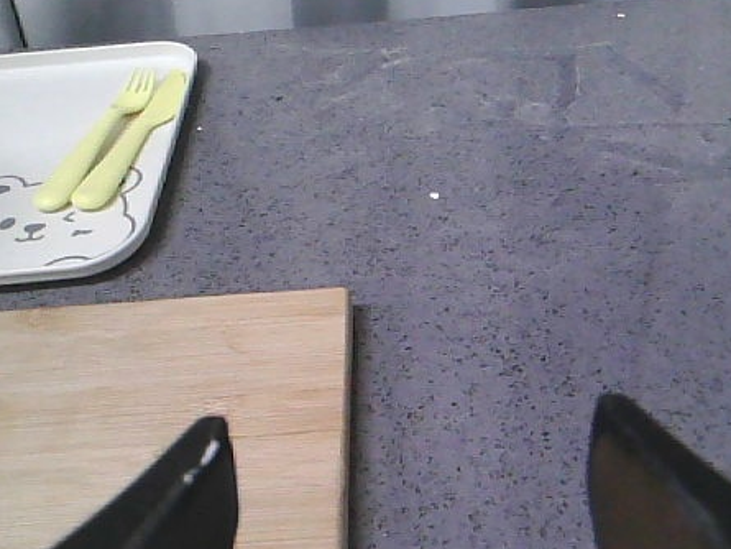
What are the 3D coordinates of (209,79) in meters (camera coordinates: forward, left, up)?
(0.605, 0.116, 0.145)

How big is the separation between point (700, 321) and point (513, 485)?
12.8 centimetres

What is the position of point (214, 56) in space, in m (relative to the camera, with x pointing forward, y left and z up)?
(0.634, 0.118, 0.170)

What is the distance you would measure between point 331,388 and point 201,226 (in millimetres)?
166

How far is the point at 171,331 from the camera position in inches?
14.76

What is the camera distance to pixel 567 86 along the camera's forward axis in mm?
549

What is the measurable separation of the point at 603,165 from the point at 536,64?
138mm

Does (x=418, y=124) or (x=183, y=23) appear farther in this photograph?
(x=183, y=23)

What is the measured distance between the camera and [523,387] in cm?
35.1

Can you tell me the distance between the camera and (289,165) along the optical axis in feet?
1.662

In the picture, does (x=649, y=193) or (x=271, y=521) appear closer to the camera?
(x=271, y=521)

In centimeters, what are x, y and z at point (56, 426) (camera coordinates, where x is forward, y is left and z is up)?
(34.0, 12.5, -6.2)

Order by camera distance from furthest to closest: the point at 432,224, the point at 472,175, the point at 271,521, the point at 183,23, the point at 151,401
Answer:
the point at 183,23
the point at 472,175
the point at 432,224
the point at 151,401
the point at 271,521

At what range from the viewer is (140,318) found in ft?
1.259

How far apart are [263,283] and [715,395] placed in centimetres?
22.1

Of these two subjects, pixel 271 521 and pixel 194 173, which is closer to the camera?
pixel 271 521

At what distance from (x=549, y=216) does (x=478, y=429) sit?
15.2cm

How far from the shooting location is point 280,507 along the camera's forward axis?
300mm

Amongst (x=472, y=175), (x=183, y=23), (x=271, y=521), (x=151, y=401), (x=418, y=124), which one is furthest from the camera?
(x=183, y=23)

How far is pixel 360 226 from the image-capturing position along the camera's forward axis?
0.451 m

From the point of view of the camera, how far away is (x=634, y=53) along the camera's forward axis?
22.72 inches

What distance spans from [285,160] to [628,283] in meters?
0.228

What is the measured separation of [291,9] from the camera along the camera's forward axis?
678 mm
